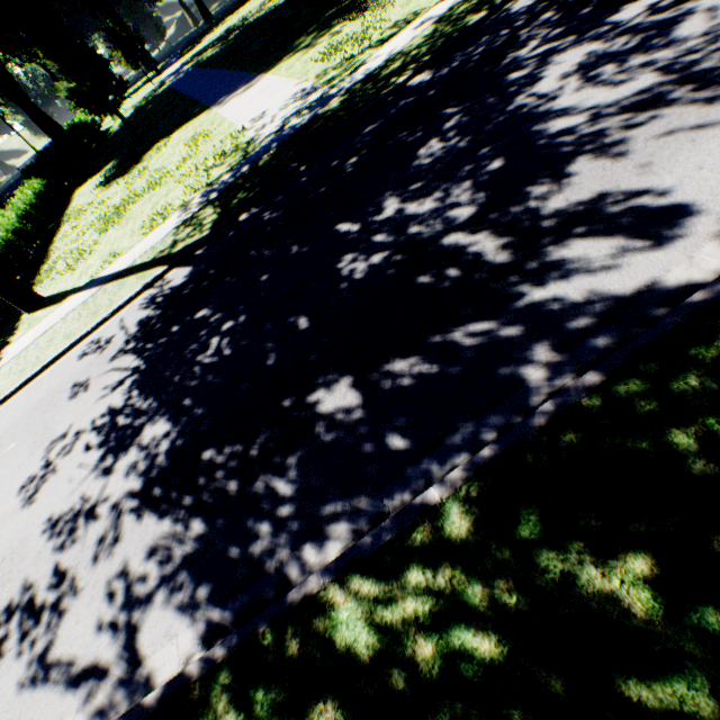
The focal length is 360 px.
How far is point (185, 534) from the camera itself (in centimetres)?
456

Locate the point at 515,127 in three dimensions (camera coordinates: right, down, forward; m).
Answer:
(2.63, -3.93, 6.09)

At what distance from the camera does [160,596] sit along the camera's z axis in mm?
4230

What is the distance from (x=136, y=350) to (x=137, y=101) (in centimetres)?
5254

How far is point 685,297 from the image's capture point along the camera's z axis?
11.2ft

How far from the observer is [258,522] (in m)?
4.18

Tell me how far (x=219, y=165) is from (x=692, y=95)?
12.9 meters

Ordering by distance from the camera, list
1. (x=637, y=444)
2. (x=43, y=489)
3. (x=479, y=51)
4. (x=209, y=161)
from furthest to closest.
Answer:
(x=209, y=161)
(x=479, y=51)
(x=43, y=489)
(x=637, y=444)

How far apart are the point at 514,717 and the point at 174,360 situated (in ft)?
22.7

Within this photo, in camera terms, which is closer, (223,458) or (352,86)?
(223,458)

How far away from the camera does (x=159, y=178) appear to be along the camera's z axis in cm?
1586

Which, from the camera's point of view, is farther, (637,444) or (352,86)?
(352,86)

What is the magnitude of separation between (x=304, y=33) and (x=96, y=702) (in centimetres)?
2599

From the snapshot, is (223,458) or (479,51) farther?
(479,51)

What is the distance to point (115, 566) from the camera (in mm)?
4797

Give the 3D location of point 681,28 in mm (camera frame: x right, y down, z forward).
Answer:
(4952, -5108, 5551)

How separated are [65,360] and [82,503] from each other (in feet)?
17.8

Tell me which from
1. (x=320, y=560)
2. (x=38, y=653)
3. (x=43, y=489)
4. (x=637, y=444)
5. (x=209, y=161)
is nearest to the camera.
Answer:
(x=637, y=444)

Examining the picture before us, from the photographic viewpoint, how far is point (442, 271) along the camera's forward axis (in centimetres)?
503

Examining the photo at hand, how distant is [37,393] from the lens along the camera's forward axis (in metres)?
9.14

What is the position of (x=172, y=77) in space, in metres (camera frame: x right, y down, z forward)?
(-21.19, -32.00, 40.72)

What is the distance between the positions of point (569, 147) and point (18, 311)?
19.3 metres

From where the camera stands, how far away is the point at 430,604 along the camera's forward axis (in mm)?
2910
